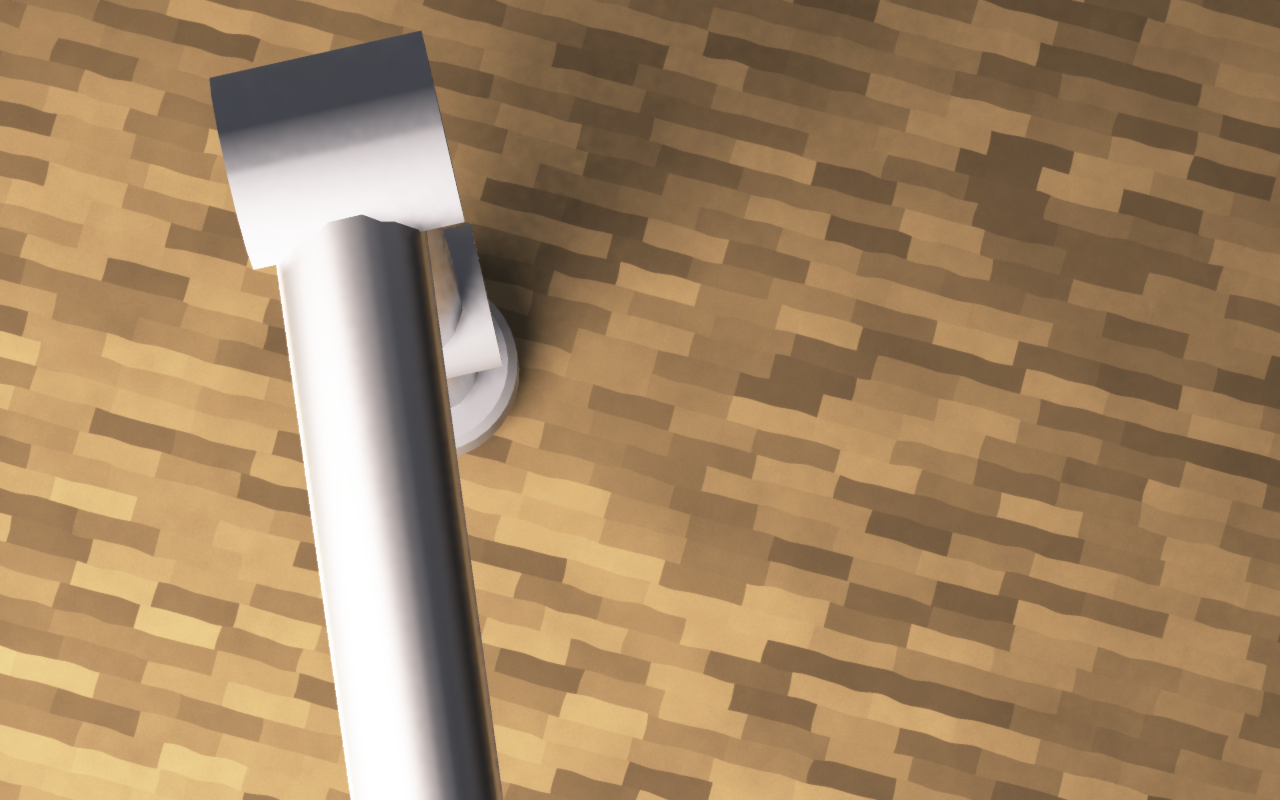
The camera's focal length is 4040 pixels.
Query: Where along the depth axis is the surface at (439, 349), counting from the camera?
Result: Roughly 123 cm
Query: Tell me the distance from the viewpoint to the surface at (354, 32).
Result: Roughly 184 cm
Query: How much distance separates the camera from the surface at (1270, 288)?
Result: Roughly 182 cm
